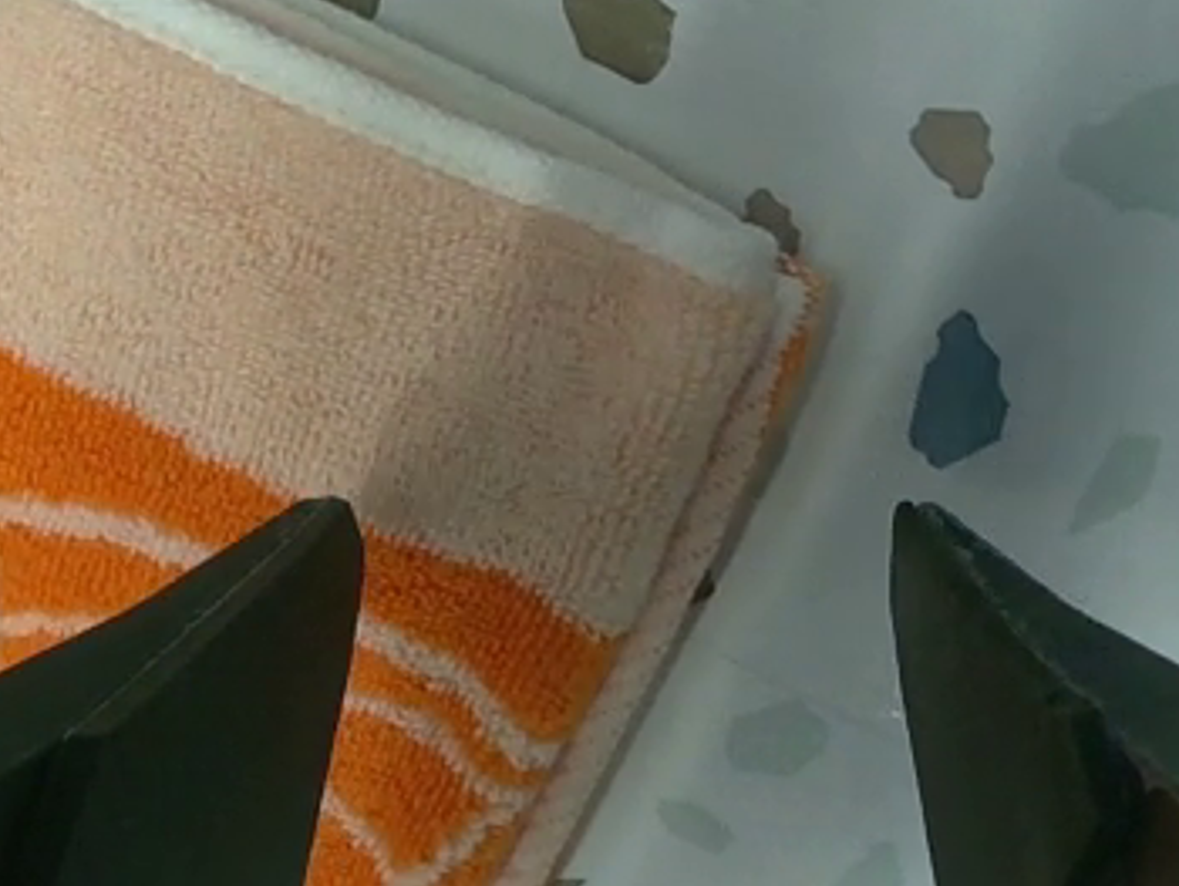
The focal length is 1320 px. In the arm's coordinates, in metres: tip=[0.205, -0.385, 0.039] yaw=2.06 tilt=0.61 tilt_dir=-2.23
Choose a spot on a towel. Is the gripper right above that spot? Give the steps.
Towel: at (38, 247)
Going straight down, the gripper lands at: (626, 517)
Offset right in the image ≈ -0.071 m
Offset up in the image ≈ 0.028 m
Image right, in the arm's axes = (cos(yaw), sin(yaw)) = (cos(2.06), sin(2.06)) = (-0.470, 0.883)
Image up, in the arm's axes = (-sin(yaw), cos(yaw)) = (-0.883, -0.470)
Move = offset right × image right + offset up × image up = -0.071 × (-0.470, 0.883) + 0.028 × (-0.883, -0.470) = (0.009, -0.076) m
Goal = tip + move = (0.205, -0.385) + (0.009, -0.076) = (0.214, -0.461) m
Distance to move = √(0.009² + (-0.076)²) = 0.077 m
Lined up (within 0.02 m)? 0.077 ≥ 0.02, so no
